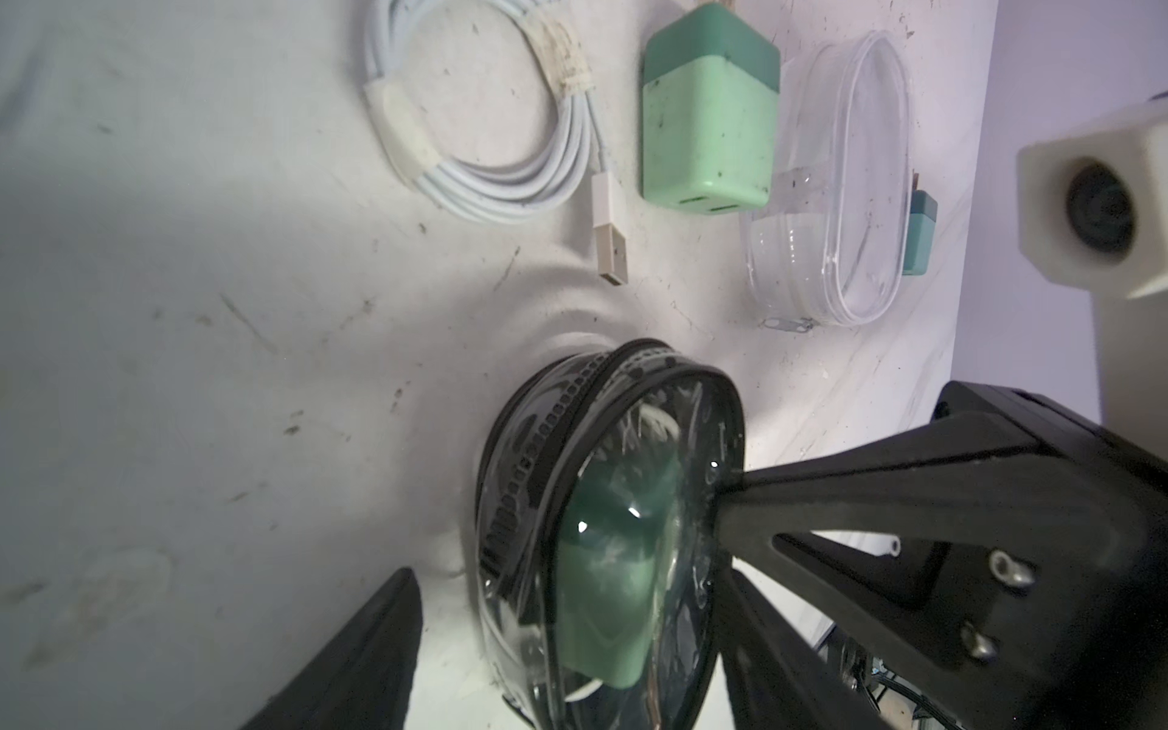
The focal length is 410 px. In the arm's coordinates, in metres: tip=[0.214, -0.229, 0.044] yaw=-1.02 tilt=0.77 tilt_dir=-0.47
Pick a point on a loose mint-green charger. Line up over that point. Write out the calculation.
Loose mint-green charger: at (707, 120)
Where the gripper would land: (511, 542)
Error right in the picture ~ 0.046 m
Error up in the picture ~ 0.109 m
Picture right, in the arm's axes = (cos(yaw), sin(yaw)) = (cos(-1.02), sin(-1.02)) = (0.523, -0.852)
Picture up, in the arm's axes = (-sin(yaw), cos(yaw)) = (0.852, 0.523)
Move = error right * picture right + error up * picture up = 0.046 * (0.523, -0.852) + 0.109 * (0.852, 0.523) = (0.117, 0.018) m
Target = tip + move = (0.214, -0.229) + (0.117, 0.018) = (0.331, -0.211) m
Length of the move = sqrt(0.117**2 + 0.018**2) = 0.118 m
Already lined up (within 0.02 m)? 0.118 >= 0.02, so no
